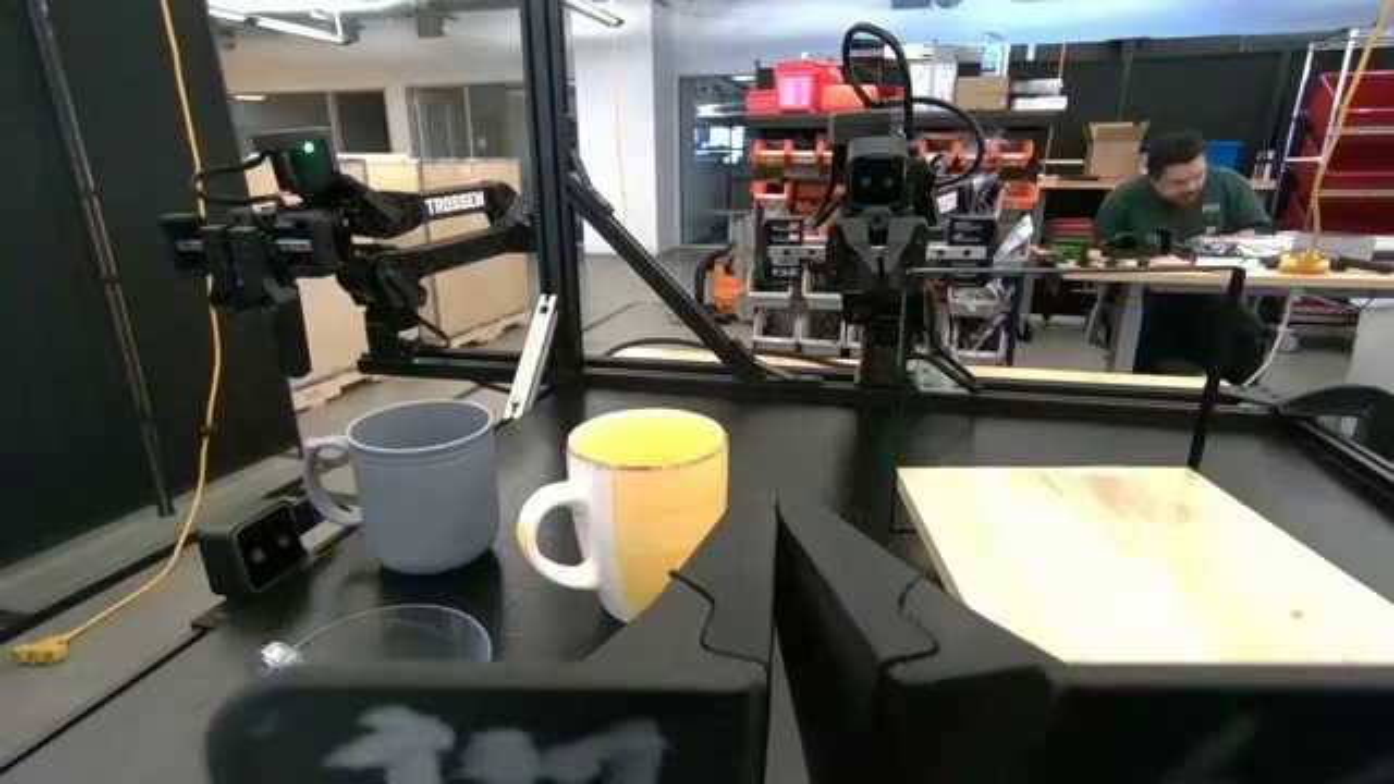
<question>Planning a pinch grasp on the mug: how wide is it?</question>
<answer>12.1 cm</answer>
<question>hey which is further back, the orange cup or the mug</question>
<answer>the mug</answer>
